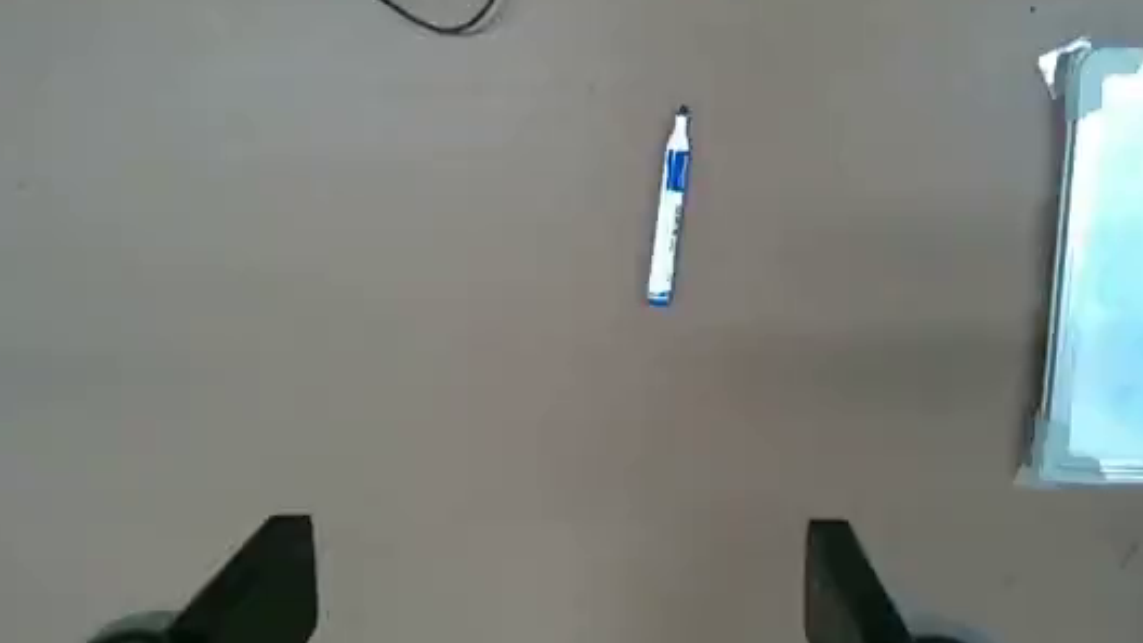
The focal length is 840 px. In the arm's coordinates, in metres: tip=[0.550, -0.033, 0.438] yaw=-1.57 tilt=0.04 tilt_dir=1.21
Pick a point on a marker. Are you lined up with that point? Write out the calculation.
Marker: pixel (676, 150)
Going straight down, the gripper lands at: (630, 260)
Offset right in the picture ≈ 0.031 m
Offset up in the picture ≈ 0.076 m
Picture right, in the arm's axes = (cos(yaw), sin(yaw)) = (cos(-1.57), sin(-1.57)) = (0.001, -1.000)
Picture up, in the arm's axes = (-sin(yaw), cos(yaw)) = (1.000, 0.001)
Move = offset right × picture right + offset up × picture up = 0.031 × (0.001, -1.000) + 0.076 × (1.000, 0.001) = (0.076, -0.031) m
New position = tip + move = (0.550, -0.033) + (0.076, -0.031) = (0.626, -0.064) m
Length of the move = √(0.076² + (-0.031)²) = 0.082 m
Lined up (within 0.02 m)? 0.082 ≥ 0.02, so no
